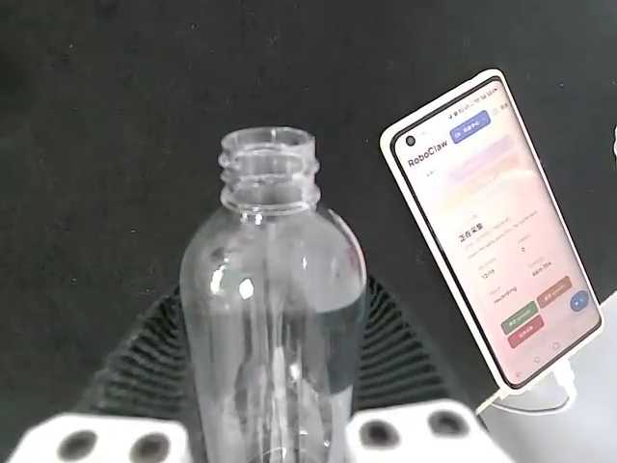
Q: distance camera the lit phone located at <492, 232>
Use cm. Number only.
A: 22.1
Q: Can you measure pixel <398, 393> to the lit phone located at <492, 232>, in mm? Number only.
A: 156
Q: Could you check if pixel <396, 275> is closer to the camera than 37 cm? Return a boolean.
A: true
